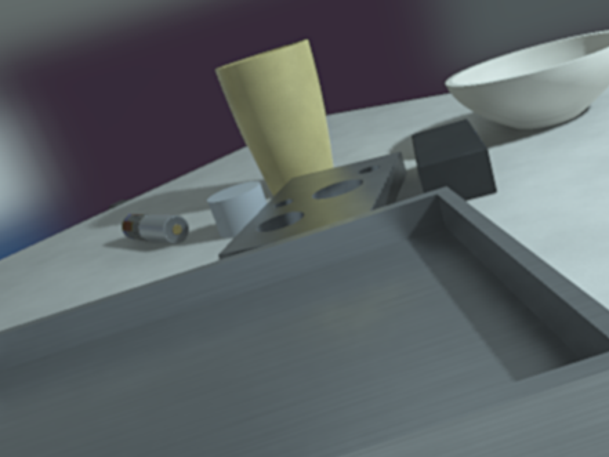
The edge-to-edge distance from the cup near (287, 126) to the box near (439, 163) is 71 mm.
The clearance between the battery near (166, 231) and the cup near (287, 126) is 67 mm.
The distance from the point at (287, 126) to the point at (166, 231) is 104 mm.
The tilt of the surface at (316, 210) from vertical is 90°.
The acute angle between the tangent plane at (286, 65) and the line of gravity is 1°.
